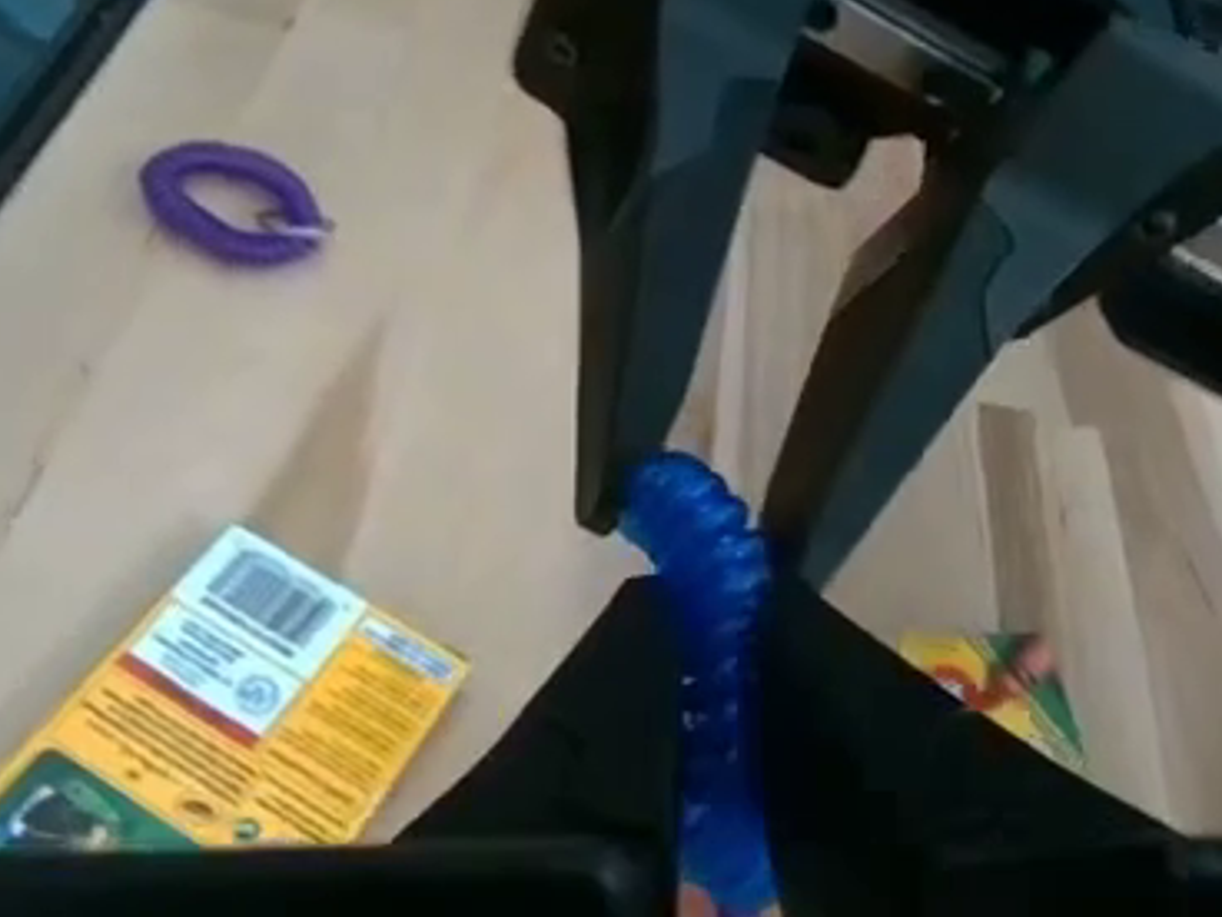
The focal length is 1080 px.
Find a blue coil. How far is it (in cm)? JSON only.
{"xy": [689, 519], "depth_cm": 10.5}
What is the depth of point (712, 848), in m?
0.092
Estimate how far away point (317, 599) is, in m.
0.260
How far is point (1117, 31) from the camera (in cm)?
12.3
